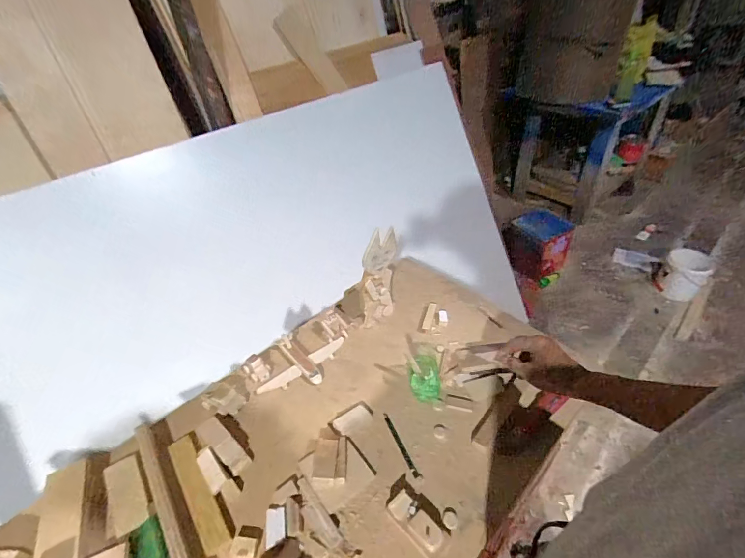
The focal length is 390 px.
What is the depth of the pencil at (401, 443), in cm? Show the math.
Edge pixels: (383, 414), (419, 479)
Actual span across the line of sight ≈ 12.4 cm
Span in pixels = √((419 − 383)² + (479 − 414)²) = 74 px
Distance from the camera = focal length × actual span / span in pixels = 390 × 12.4 / 74 = 65.4 cm
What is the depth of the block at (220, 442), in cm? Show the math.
Edge pixels: (204, 421), (248, 466)
Actual span across the line of sight ≈ 10.7 cm
Span in pixels = √((248 − 204)² + (466 − 421)²) = 63 px
Distance from the camera = focal length × actual span / span in pixels = 390 × 10.7 / 63 = 66.2 cm
